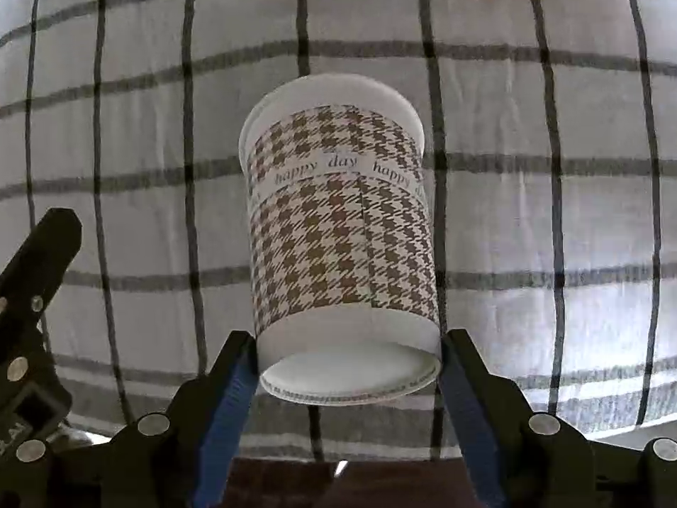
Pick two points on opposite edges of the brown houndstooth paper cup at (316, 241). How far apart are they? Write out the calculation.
True size ≈ 5.2 cm
Endpoints: (249, 247), (430, 232)
Size in the image = √((430 − 249)² + (247 − 232)²) = 182 px
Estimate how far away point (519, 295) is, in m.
0.19
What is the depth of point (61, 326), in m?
0.22
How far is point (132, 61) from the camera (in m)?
0.20
